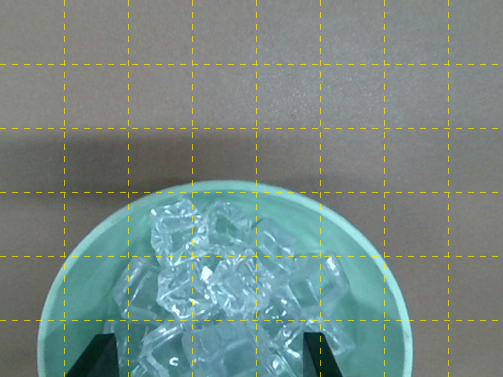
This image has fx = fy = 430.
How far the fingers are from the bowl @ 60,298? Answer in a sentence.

The bowl @ 60,298 sits 2.3 inches from the gripper's fingertips.

